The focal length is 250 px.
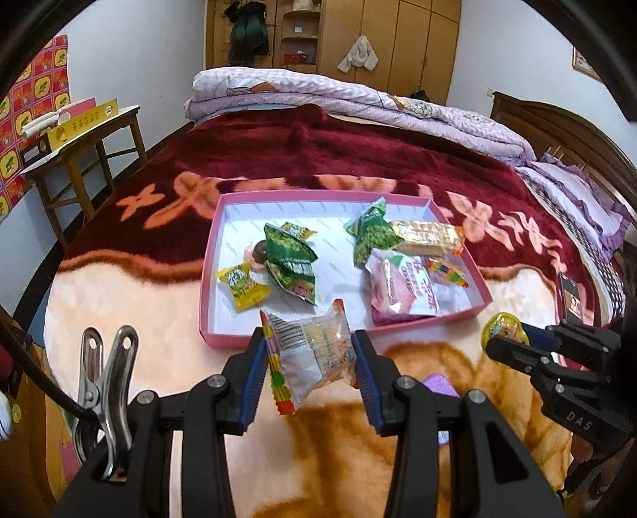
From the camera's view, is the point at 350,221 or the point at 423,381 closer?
the point at 423,381

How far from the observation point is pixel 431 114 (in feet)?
2.926

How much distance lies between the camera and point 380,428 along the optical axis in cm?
6.4

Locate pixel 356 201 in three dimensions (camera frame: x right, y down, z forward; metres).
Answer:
(0.062, -0.090, 0.297)

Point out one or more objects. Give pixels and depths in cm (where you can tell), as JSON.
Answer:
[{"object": "phone", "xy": [571, 297]}, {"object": "yellow pouch", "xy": [503, 327], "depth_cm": 13.3}, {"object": "wooden side table", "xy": [80, 140]}]

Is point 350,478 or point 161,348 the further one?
point 161,348

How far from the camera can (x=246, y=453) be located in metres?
0.137

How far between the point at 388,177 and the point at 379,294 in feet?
1.011

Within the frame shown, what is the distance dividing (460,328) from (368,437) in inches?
5.86

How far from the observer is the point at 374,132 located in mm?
667

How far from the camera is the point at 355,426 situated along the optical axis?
15.8cm

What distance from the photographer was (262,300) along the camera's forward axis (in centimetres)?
21.7

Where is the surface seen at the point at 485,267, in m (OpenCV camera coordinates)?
(0.250, -0.006, 0.278)

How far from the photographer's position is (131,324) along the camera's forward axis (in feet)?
0.622

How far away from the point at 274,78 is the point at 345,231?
90.7cm

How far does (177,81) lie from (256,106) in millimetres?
1881

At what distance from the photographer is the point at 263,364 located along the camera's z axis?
100mm

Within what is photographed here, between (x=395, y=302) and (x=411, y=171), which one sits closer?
(x=395, y=302)
